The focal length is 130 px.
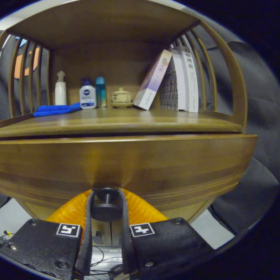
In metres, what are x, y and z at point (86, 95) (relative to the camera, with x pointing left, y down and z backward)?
(0.188, -0.191, -0.406)

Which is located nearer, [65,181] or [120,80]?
[65,181]

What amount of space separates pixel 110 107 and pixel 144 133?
348 millimetres

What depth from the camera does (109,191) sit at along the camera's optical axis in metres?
0.134

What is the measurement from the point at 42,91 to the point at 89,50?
0.286 metres

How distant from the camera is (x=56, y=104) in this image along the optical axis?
1.237 feet

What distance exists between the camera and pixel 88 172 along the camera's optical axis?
13.6 cm

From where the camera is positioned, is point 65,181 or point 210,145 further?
point 210,145

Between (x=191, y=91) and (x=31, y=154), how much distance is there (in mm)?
420

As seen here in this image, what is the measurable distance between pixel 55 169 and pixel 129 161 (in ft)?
0.317

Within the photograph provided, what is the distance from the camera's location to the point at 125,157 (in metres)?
0.137

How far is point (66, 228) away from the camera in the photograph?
0.052m

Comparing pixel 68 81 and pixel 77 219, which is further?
pixel 68 81

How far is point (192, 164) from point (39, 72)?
0.548 metres

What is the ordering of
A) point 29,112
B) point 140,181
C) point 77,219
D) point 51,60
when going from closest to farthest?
point 77,219
point 140,181
point 29,112
point 51,60

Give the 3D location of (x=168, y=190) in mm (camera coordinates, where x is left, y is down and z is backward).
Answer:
(-46, 83, -167)

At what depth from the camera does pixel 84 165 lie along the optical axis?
0.132m

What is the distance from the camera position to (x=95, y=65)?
400 mm

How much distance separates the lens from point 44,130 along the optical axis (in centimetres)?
13.6

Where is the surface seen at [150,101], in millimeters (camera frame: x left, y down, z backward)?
(-34, -121, -335)

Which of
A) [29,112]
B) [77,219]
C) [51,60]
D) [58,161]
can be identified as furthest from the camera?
[51,60]

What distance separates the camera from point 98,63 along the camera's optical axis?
40.0cm

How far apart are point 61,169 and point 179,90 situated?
376 millimetres
